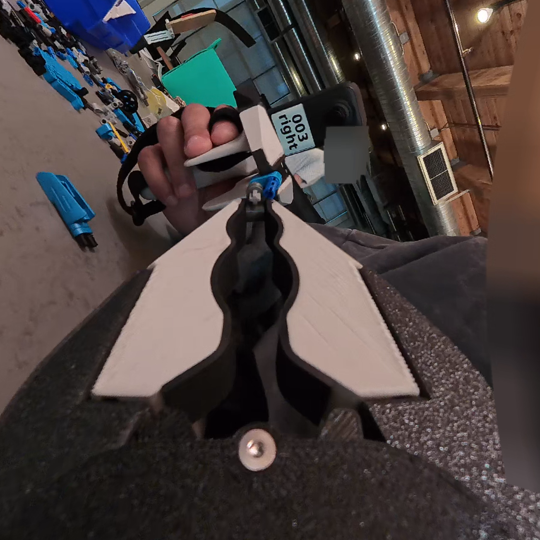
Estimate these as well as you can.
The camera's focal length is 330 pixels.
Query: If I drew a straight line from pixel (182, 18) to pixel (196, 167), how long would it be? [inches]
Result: 60.5 inches
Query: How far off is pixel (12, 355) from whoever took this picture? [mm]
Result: 136 millimeters
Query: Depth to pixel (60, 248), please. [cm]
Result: 19.4 centimeters
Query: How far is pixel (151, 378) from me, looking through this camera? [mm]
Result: 68 millimeters
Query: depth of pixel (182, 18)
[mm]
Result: 1328 millimeters
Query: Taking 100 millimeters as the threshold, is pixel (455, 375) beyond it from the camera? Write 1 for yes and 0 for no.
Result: 0
